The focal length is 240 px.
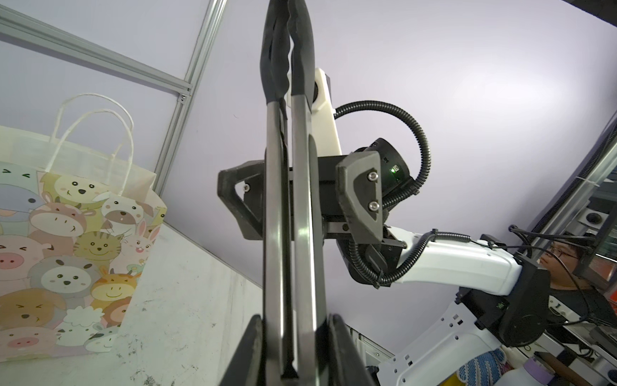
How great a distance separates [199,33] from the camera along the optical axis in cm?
65.2

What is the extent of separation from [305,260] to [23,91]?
58.4 centimetres

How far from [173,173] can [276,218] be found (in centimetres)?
82.2

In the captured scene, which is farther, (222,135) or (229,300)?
(222,135)

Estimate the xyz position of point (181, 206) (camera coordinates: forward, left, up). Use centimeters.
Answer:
(79.6, 43.4, -4.3)

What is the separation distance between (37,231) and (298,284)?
387 millimetres

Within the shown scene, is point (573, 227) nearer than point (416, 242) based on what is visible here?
No

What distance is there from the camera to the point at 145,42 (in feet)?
1.702

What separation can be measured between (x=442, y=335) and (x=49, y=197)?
59.2 centimetres

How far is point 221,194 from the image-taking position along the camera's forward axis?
14.7 centimetres

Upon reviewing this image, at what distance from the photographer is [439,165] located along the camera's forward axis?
2.166 feet

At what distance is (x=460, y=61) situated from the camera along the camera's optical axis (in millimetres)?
613

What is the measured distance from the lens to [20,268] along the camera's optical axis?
0.278 metres

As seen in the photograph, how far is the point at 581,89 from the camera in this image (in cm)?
59.0

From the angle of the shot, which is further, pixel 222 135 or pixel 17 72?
pixel 222 135

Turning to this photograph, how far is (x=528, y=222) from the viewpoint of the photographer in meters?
0.654

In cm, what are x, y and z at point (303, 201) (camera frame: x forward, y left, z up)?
(9.3, 0.2, -0.3)

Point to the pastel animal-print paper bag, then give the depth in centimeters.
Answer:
(56,242), 29.2 centimeters
